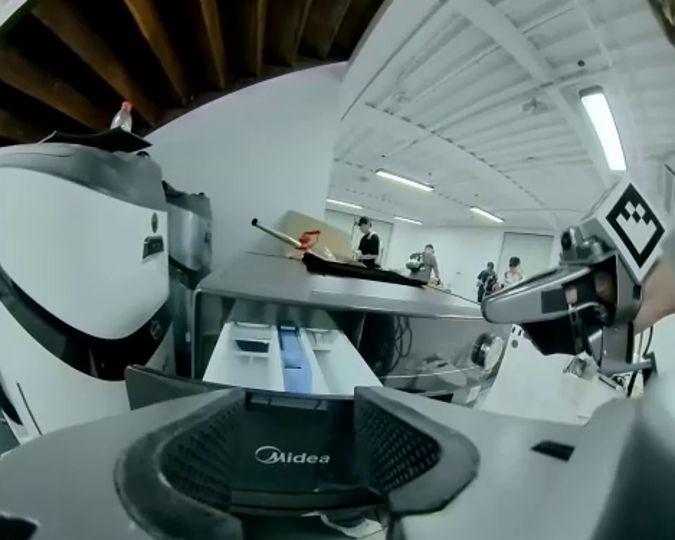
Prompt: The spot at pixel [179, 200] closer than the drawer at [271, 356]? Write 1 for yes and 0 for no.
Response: 0

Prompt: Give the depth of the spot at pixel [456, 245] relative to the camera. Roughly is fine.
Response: About 536 centimetres.

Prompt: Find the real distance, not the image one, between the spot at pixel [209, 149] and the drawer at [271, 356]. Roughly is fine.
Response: About 167 centimetres.

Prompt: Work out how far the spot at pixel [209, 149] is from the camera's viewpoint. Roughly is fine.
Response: About 127 centimetres.

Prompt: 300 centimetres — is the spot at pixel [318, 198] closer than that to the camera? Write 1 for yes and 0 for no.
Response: 1

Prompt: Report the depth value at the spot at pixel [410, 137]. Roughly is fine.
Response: About 267 centimetres.

